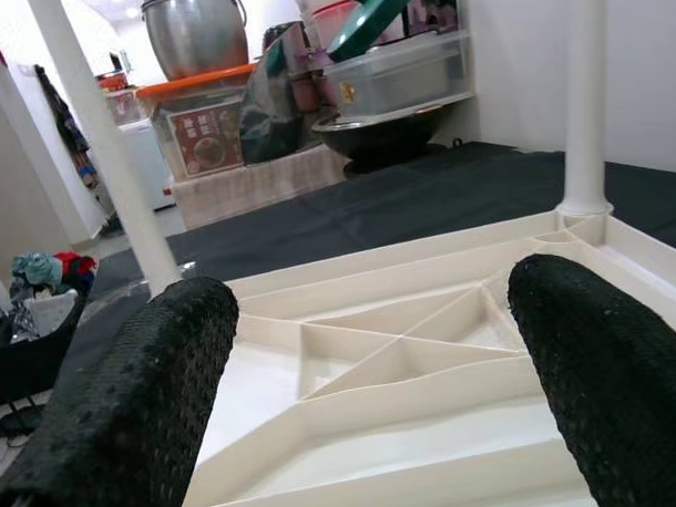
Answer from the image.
The depth offset of the surface at (297, 32) relative to the surface at (412, 433) is 1072 mm.
Along the camera's viewing axis, the surface at (227, 175) is 1355 mm out.
The depth at the surface at (400, 34) is 1211 mm.
From the lens, the surface at (248, 456) is about 289 mm away.
The straight-line distance between the surface at (622, 484) and the surface at (400, 34) is 1310 mm.
The surface at (403, 123) lies at roughly 1039 mm from the camera.
